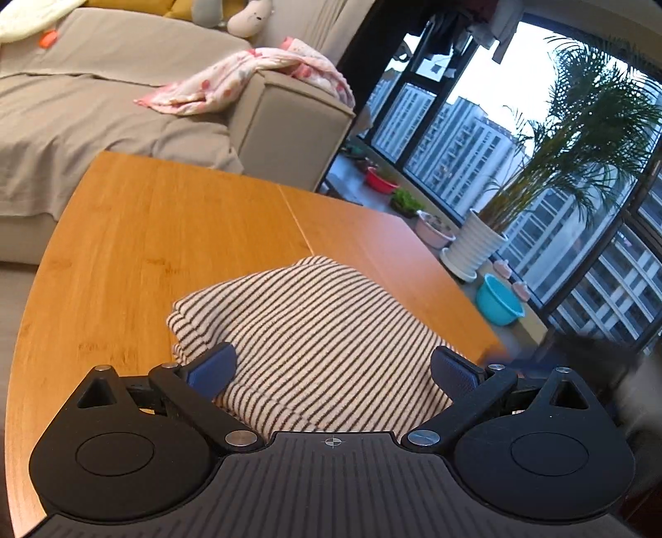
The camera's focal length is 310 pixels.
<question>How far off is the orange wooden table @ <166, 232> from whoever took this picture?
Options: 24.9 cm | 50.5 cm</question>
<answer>24.9 cm</answer>
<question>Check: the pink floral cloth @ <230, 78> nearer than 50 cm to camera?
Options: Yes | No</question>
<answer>No</answer>
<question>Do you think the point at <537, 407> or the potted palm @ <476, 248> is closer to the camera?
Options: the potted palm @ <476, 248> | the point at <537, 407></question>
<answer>the point at <537, 407></answer>
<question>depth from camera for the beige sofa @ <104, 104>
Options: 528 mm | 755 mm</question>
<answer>528 mm</answer>
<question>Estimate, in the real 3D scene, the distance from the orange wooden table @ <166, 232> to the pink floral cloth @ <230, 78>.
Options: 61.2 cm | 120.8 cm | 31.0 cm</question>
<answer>61.2 cm</answer>
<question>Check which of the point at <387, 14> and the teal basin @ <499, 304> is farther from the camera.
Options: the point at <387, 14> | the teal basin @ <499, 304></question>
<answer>the teal basin @ <499, 304></answer>
